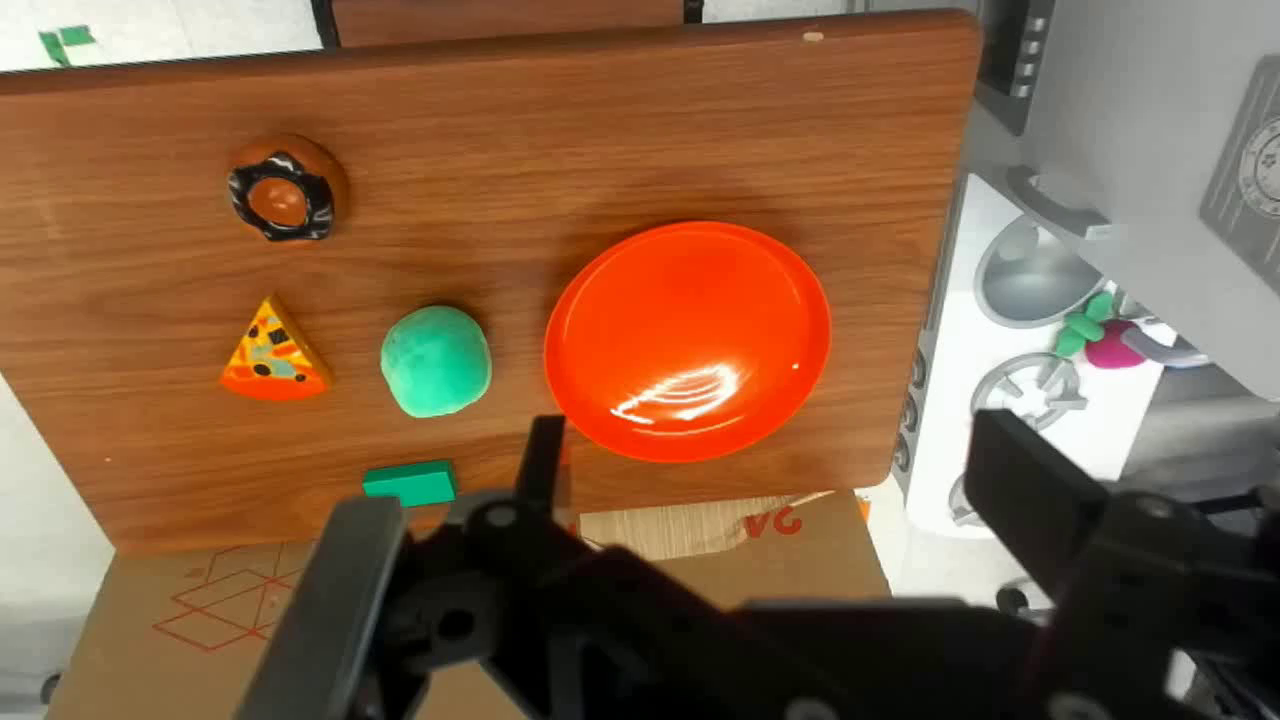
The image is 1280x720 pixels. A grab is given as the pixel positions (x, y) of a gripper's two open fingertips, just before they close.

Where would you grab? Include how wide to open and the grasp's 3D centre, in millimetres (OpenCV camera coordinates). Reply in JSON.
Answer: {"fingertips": [[791, 317], [840, 304]], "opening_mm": 32, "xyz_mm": [111, -34, 473]}

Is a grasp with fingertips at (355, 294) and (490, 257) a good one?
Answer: No

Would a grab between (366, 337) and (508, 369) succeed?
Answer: Yes

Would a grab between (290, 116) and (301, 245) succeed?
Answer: Yes

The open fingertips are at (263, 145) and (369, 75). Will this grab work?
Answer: No

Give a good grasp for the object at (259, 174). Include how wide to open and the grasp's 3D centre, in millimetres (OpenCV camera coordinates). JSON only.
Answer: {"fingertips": [[223, 131], [359, 231]], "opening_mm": 80, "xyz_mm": [-187, -96, 393]}

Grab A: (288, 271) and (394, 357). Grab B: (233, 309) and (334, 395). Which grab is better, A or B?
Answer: B

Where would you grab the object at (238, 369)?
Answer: [[223, 333], [346, 390]]

